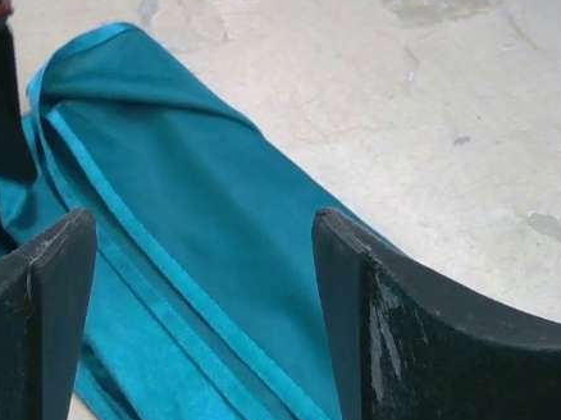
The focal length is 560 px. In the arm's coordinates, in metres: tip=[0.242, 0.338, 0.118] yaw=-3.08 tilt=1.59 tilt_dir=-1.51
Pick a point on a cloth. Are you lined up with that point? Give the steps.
Cloth: at (204, 383)
Going straight down, the gripper lands at: (212, 359)
Error right in the image ≈ -0.004 m
Error up in the image ≈ -0.009 m
Image right, in the arm's axes = (cos(yaw), sin(yaw)) = (cos(-3.08), sin(-3.08)) = (-0.998, -0.062)
Image up, in the arm's axes = (-sin(yaw), cos(yaw)) = (0.062, -0.998)
Move = error right × image right + error up × image up = -0.004 × (-0.998, -0.062) + (-0.009) × (0.062, -0.998) = (0.003, 0.009) m
Goal = tip + move = (0.242, 0.338) + (0.003, 0.009) = (0.245, 0.347) m
Length of the move = √(0.003² + 0.009²) = 0.009 m
Lined up (within 0.02 m)? 0.009 < 0.02, so yes
